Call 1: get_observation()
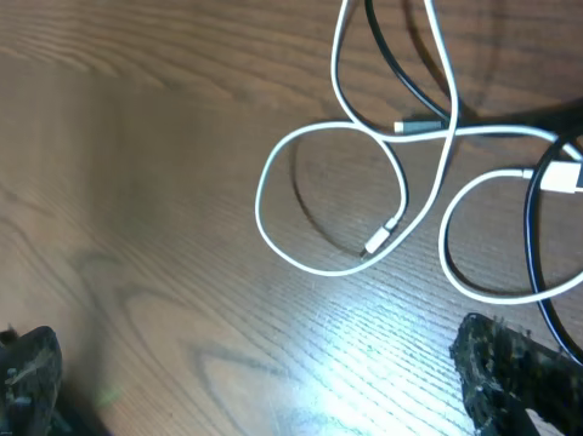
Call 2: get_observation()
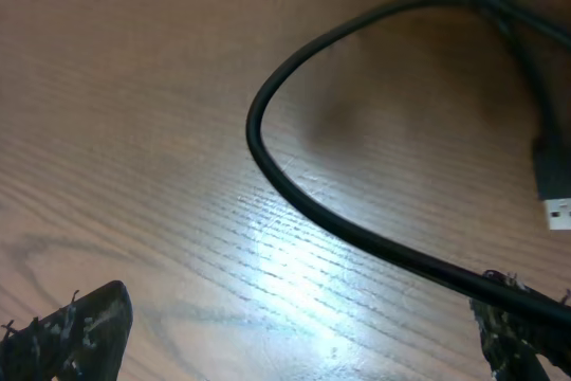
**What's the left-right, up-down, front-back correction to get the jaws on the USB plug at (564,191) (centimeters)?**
right: 11.3 cm, up: 1.1 cm, forward: 5.8 cm

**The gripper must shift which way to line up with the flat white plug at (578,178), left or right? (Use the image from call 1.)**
right

